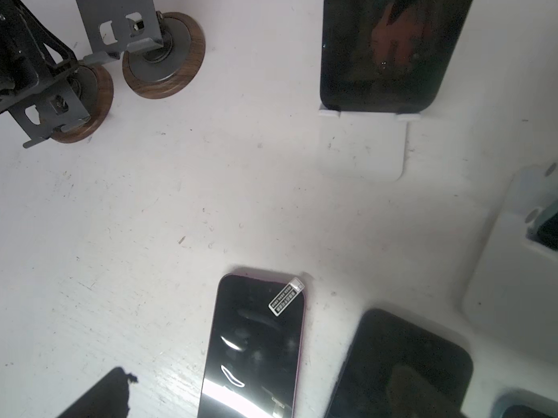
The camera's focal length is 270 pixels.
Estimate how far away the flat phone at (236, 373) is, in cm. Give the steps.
Actual span ≈ 7.2 cm
Opposite edges: (204, 369), (296, 381)
Span in pixels = √((296 − 204)² + (381 − 369)²) = 93 px
Distance = focal length × actual span ÷ span in pixels = 270 × 7.2 ÷ 93 = 20.9 cm
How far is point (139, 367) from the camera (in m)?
0.231
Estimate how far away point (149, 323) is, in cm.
23.6
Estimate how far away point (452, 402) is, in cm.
17.1
